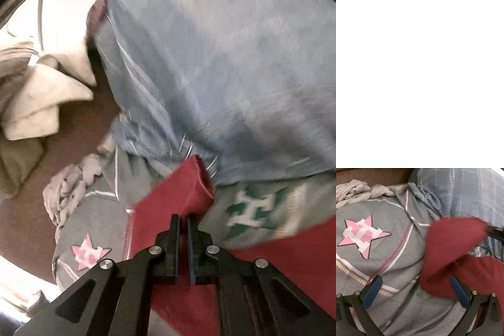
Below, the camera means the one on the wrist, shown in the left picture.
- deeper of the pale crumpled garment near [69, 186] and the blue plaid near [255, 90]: the pale crumpled garment
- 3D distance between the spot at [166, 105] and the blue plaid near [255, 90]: 141 mm
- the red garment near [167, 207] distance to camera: 152 mm
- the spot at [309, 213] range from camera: 109 mm
